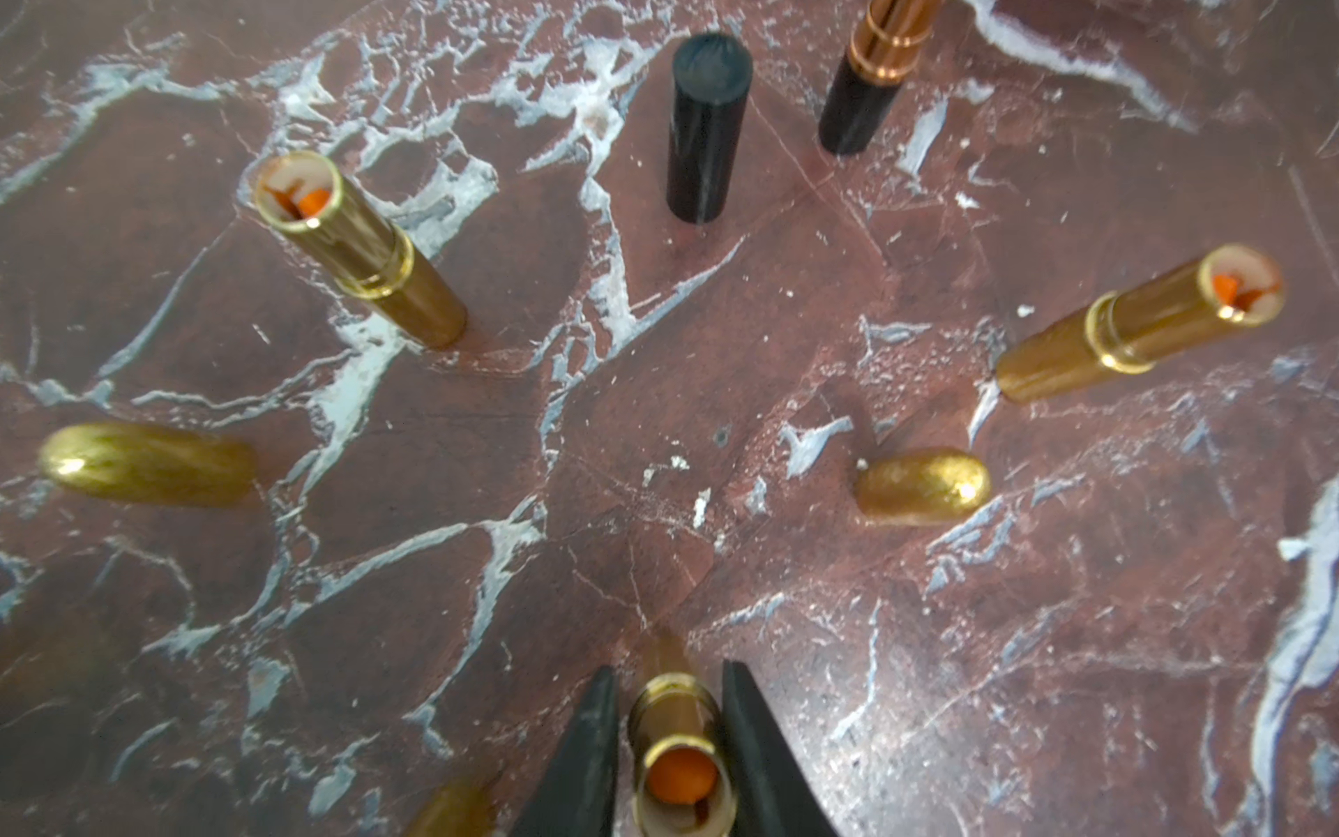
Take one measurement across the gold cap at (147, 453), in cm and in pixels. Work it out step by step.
Real size ≈ 1.7 cm
Edges: (144, 502), (149, 426)
Size in the image = √((149 − 144)² + (502 − 426)²) = 76 px
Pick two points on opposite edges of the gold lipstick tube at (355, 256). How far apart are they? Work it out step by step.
Real size ≈ 1.8 cm
Edges: (334, 279), (389, 221)
Size in the image = √((389 − 334)² + (279 − 221)²) = 80 px
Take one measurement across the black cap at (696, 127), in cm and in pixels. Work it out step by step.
Real size ≈ 1.9 cm
Edges: (670, 126), (740, 129)
Size in the image = √((740 − 670)² + (129 − 126)²) = 70 px
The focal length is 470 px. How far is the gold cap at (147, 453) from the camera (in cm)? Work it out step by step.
Distance = focal length × real size ÷ size in the image = 470 × 1.7 ÷ 76 = 10.5 cm
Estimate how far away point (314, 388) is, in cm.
14.3
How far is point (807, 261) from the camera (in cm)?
15.6
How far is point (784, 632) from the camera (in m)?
0.133
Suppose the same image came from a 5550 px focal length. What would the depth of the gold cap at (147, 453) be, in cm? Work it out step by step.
Distance = focal length × real size ÷ size in the image = 5550 × 1.7 ÷ 76 = 124.1 cm
